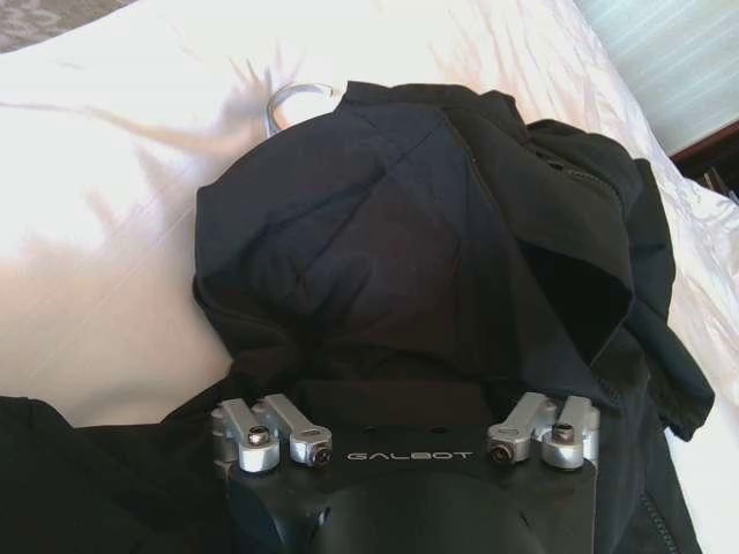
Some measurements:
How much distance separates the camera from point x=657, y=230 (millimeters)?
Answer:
410 millimeters
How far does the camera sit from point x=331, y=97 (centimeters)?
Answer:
29.6 centimeters
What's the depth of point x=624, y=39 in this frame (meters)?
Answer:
2.794 meters
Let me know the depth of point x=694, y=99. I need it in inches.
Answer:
114.7 inches
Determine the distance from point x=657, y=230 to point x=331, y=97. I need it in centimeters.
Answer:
31.7 centimeters
